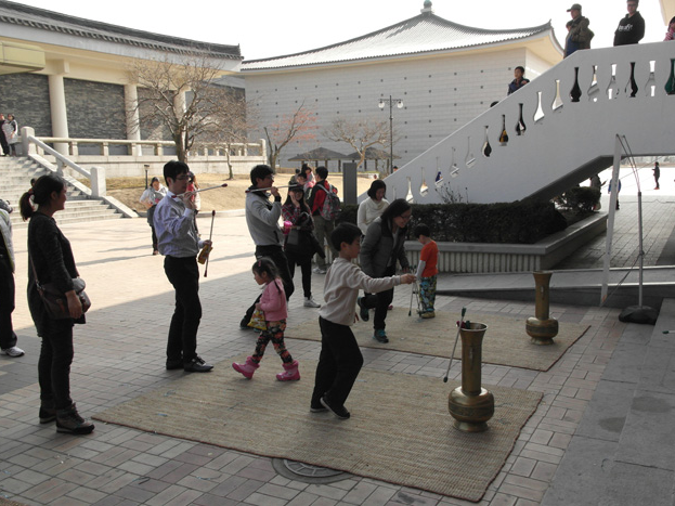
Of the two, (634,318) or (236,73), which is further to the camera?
(236,73)

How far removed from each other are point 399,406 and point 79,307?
2.57 m

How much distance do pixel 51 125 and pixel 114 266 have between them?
1067 inches

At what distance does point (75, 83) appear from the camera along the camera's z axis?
36.9 m

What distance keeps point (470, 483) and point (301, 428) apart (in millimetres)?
1391

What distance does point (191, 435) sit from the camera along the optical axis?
4540 millimetres

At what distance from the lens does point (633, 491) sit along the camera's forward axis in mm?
3362

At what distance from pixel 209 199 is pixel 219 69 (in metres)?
11.8

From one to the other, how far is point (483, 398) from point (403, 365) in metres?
1.78

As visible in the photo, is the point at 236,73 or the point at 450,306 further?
the point at 236,73

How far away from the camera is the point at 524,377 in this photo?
222 inches

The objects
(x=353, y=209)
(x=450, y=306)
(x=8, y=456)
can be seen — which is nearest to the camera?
(x=8, y=456)

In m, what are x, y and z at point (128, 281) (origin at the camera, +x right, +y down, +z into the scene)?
(-3.77, 0.51, 11.07)

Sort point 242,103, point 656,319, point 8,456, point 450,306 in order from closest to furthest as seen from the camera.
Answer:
1. point 8,456
2. point 656,319
3. point 450,306
4. point 242,103

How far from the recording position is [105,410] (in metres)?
5.05

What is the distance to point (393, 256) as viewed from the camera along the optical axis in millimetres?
7183

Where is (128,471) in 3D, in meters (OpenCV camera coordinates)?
(-1.38, 1.44, 4.05)

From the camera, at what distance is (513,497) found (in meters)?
3.57

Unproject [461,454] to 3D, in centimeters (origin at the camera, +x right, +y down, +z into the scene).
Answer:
(82, 134, 409)

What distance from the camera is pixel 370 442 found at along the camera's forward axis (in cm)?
432

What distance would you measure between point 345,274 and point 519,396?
186 centimetres

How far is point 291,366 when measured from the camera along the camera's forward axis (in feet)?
18.4

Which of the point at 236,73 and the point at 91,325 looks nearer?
the point at 91,325
